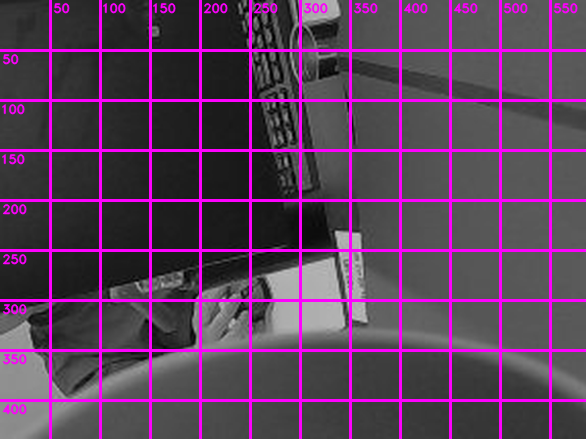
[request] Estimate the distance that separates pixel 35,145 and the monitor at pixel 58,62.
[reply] That's roughly 6.3 centimeters.
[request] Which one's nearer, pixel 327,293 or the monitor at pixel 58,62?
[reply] It's the monitor at pixel 58,62.
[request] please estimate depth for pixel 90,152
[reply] The depth is 68.9 centimeters.
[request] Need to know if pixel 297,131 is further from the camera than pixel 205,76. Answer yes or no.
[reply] Yes.
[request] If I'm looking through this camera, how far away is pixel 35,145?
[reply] Pixel 35,145 sits about 67.3 centimeters away.
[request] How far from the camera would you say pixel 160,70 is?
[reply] Estimated at 71.8 centimeters.
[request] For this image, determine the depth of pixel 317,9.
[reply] Roughly 91.9 centimeters from the viewpoint.
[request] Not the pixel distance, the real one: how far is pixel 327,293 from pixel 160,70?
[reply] Around 40.3 centimeters.
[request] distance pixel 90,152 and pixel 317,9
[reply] Around 32.2 centimeters.
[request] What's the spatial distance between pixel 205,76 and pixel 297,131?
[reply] That's roughly 20.1 centimeters.
